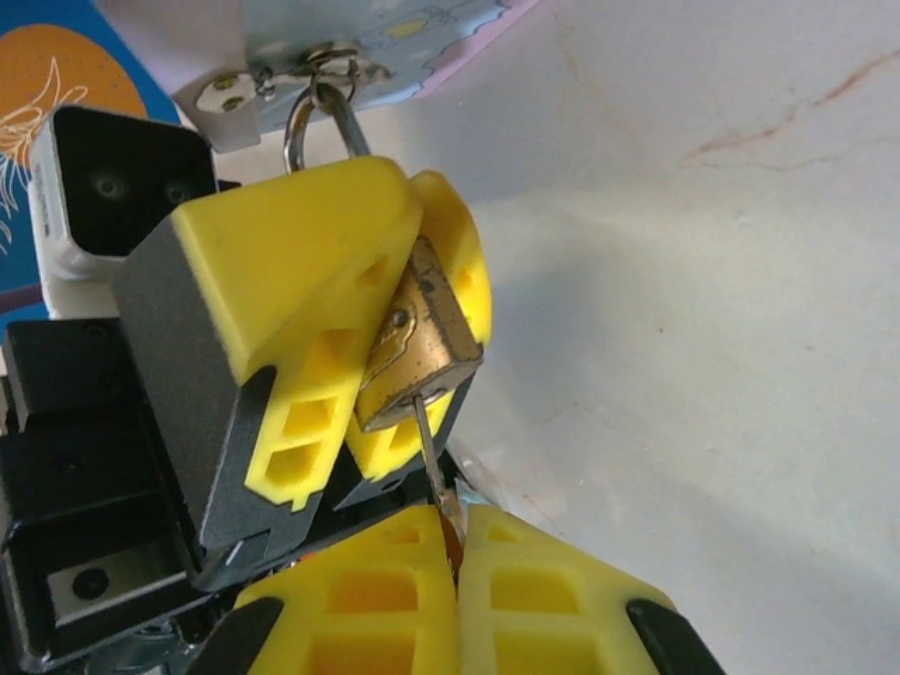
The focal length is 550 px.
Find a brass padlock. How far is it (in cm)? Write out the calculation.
Position in the image: (418, 345)
Endpoints: (381, 328), (478, 367)
Size in the image = √((478 - 381)² + (367 - 328)²) = 105 px
Real size ≈ 1.8 cm
Distance from the camera = focal length × real size / size in the image = 550 × 1.8 / 105 = 9.4 cm
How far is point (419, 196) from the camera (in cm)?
9.1
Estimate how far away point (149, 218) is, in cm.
15.0
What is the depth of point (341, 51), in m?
0.11
